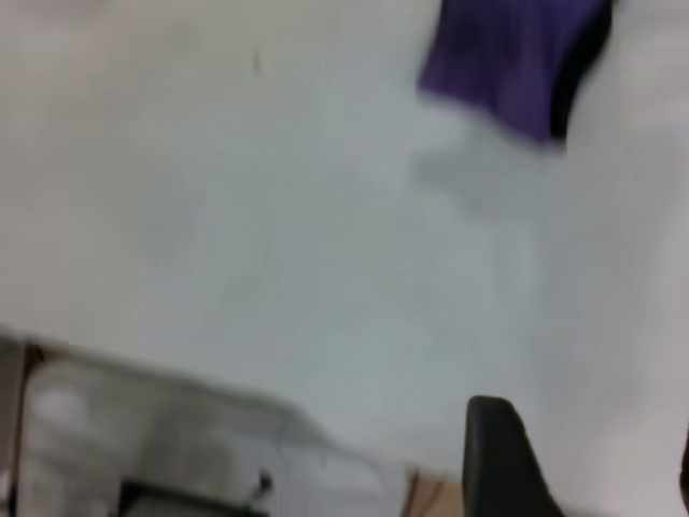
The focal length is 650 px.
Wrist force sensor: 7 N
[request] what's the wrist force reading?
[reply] The wrist force sensor reads 7 N.
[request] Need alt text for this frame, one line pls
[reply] Blurry wrist-camera view of a purple and black item on a pale surface, with dark gripper tips at the edge.
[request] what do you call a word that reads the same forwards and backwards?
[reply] It's called a palindrome.
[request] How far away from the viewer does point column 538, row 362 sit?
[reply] It's about 0.448 metres away.
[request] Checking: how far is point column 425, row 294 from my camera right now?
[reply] It's 0.447 metres away.
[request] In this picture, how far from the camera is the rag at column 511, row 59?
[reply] Depth: 0.383 metres.
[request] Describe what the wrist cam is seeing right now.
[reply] A blurry view of a pale, mostly empty surface with a purple and black item, apparently fabric, near the top. Dark gripper parts show at the lower right, and below the surface's edge there's a greyish area with some dark and brown bits.
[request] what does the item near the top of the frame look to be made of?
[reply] It looks like soft fabric, though the blur makes it hard to be certain.
